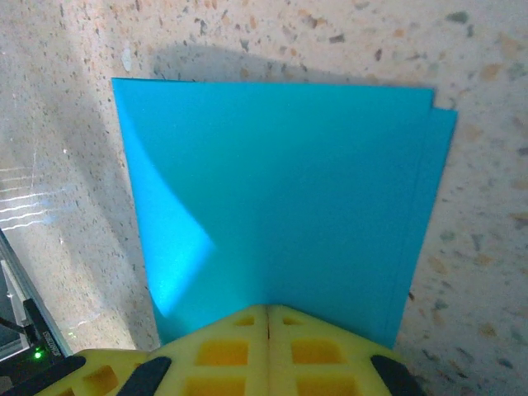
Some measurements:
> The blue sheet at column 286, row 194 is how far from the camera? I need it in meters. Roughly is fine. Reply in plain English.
The blue sheet at column 286, row 194 lies at roughly 0.08 m from the camera.
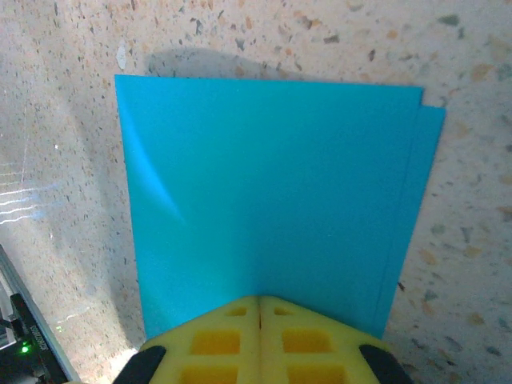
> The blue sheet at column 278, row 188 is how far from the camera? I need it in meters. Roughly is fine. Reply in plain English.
The blue sheet at column 278, row 188 lies at roughly 0.08 m from the camera.
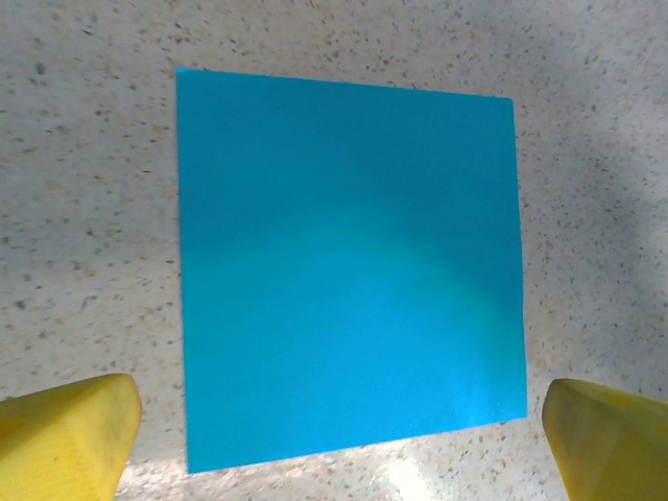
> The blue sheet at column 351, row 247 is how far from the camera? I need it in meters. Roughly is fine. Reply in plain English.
The blue sheet at column 351, row 247 lies at roughly 0.22 m from the camera.
